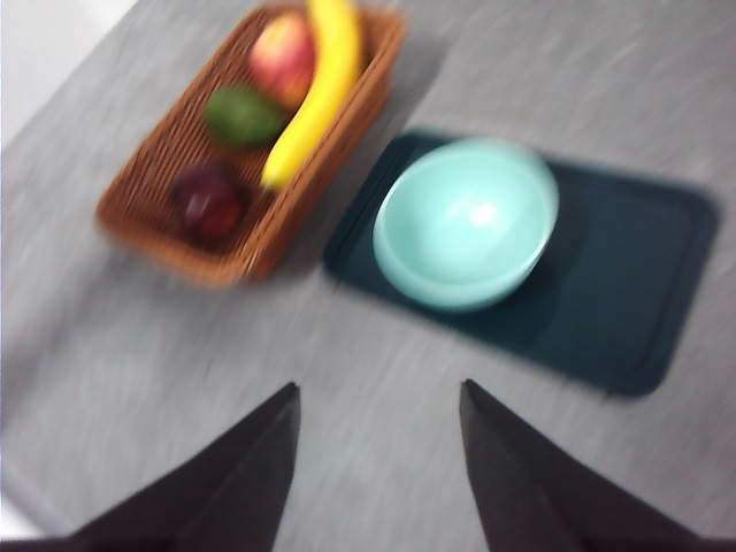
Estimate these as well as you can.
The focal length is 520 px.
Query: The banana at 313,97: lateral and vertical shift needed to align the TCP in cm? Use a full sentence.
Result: Move 5.7 cm left and 5.2 cm up to align with the banana at 313,97.
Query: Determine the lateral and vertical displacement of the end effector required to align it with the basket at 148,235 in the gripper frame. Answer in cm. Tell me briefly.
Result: The gripper should go 20.0 cm left and 6.1 cm down.
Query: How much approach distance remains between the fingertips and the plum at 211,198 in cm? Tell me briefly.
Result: Roughly 33.2 cm.
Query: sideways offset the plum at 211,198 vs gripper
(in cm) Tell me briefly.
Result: It's 14.1 cm left.
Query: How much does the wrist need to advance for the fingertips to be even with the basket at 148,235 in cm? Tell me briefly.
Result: Estimated 33.4 cm.
